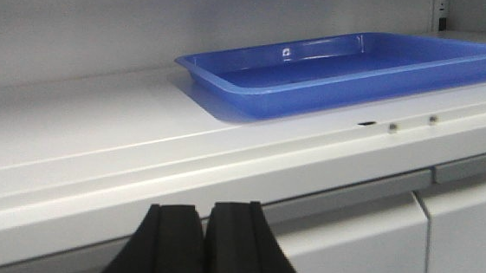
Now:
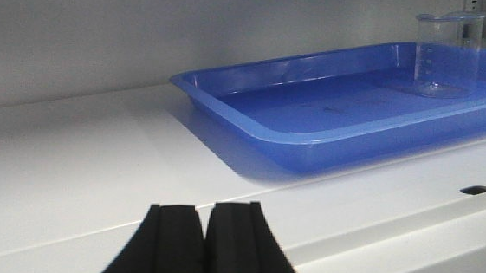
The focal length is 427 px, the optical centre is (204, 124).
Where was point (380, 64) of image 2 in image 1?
[349, 50]
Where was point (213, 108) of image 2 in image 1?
[203, 76]
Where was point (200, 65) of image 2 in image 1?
[202, 51]
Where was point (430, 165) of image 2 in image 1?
[349, 113]
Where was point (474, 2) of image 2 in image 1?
out of view
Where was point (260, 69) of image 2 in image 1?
[248, 53]
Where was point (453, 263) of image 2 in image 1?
[339, 161]
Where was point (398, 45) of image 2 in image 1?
[362, 35]
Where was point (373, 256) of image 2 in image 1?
[290, 157]
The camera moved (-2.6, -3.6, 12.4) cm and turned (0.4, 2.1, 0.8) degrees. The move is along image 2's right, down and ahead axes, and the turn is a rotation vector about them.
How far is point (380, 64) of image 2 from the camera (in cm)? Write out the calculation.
Same point in image 1: (349, 50)
Lens distortion: small
Corrected for the turn = (349, 50) rotated by (-0.4, -2.1, -0.8) degrees = (331, 52)
Shift in x = 331 - 380 = -49 px
Pixels from centre = 331 - 204 = 127 px
Depth = (focal length × move right - pixels from centre × move ahead) / shift = (427 × (-2.6) - 127 × 12.4) / (-49) = (-1110.2 - 1574.8) / (-49) = -2685 / (-49) = 54.8 cm
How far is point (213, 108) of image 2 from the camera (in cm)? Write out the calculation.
Same point in image 1: (203, 76)
Lens distortion: small
Corrected for the turn = (203, 76) rotated by (-0.4, -2.1, -0.8) degrees = (187, 79)
Shift in y = 79 - 108 = -29 px
Pixels from centre = 79 - 124 = -45 px
Depth = (focal length × move down - pixels from centre × move ahead) / shift = (427 × (-3.6) - (-45) × 12.4) / (-29) = (-1537.2 - (-558)) / (-29) = -979.2 / (-29) = 33.8 cm
